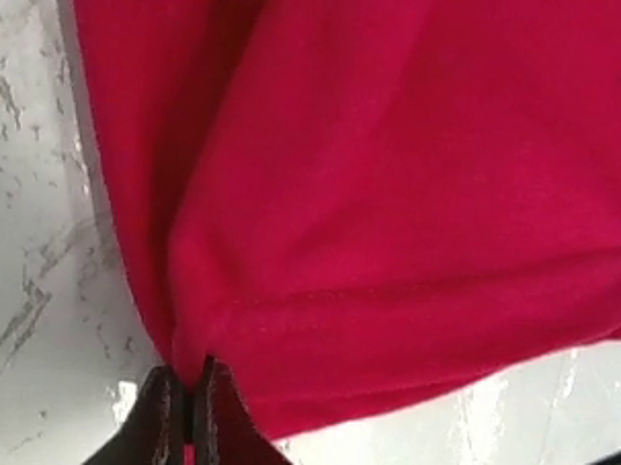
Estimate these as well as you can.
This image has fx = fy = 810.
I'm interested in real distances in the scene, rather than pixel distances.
Input: What's the distance between the spot at pixel (58, 11) and the spot at pixel (568, 226)?
Output: approximately 4.6 inches
Input: i need the depth for the spot at pixel (564, 183)
Output: approximately 6.8 inches
Input: So how far away from us is the spot at pixel (429, 226) in this picture?
Output: approximately 6.3 inches
